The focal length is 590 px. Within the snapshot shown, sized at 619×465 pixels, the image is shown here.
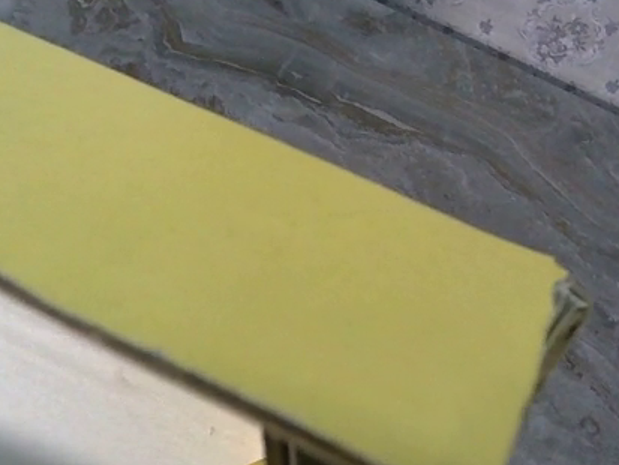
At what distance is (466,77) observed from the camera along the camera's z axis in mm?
483

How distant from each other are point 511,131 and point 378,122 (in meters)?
0.109

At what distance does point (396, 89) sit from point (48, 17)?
26.9 cm

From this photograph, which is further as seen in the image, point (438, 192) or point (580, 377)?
point (438, 192)

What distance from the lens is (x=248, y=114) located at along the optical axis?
438 millimetres

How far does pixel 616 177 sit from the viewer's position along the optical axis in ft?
1.506

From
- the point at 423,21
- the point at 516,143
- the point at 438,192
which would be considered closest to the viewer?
the point at 438,192

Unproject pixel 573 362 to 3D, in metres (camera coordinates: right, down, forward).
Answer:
(0.179, 0.088, 0.385)

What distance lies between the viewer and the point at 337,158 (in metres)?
0.432

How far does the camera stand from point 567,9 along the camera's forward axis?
0.448m

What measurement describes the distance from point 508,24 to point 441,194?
0.163 metres

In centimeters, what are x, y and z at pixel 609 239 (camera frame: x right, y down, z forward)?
(22.6, 0.5, 43.2)

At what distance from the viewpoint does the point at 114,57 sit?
444 mm

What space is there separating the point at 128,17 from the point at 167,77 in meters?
0.064

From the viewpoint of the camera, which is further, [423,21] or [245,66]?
[423,21]

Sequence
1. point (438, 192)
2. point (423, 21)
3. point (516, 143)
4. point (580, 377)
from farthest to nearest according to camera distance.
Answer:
point (423, 21) > point (516, 143) > point (438, 192) > point (580, 377)

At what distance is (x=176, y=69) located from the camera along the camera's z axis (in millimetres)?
448

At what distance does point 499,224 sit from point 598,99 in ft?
0.551

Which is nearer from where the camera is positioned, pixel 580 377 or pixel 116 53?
pixel 580 377

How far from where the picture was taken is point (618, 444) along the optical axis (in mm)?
363

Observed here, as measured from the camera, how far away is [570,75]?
491 mm

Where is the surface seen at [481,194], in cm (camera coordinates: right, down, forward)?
(12.9, -2.8, 43.5)

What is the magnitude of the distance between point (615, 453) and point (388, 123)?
0.279 metres
